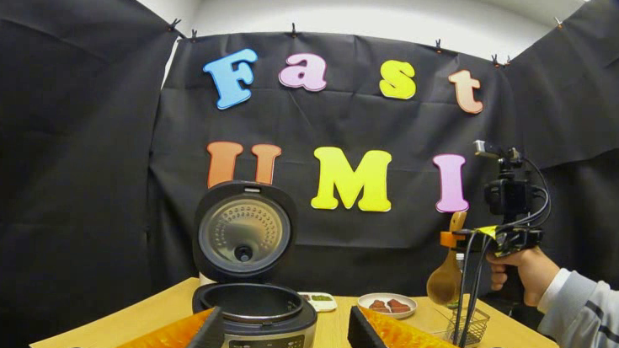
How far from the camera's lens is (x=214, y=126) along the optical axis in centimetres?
106.4

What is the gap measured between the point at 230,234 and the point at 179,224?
0.606 meters

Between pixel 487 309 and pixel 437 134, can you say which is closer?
pixel 487 309

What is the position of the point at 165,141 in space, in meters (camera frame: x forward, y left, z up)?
(1.023, 0.609, 0.170)

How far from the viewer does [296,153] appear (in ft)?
3.483

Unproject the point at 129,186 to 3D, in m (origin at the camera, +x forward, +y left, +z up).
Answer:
(0.890, 0.709, -0.042)

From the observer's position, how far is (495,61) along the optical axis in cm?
108.4

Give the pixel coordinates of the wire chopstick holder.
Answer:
(473, 329)

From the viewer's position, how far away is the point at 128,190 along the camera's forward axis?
88.5 centimetres

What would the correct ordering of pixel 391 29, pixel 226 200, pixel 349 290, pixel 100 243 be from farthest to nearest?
pixel 391 29 > pixel 349 290 > pixel 100 243 > pixel 226 200

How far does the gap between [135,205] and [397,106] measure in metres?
1.192

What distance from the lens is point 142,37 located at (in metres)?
0.884

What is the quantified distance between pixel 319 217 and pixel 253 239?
0.517 m

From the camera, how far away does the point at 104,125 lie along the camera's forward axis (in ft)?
2.535

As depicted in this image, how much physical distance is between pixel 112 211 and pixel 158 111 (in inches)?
21.16

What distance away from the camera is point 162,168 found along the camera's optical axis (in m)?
1.000

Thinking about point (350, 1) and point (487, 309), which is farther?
point (350, 1)

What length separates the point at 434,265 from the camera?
3.267 feet
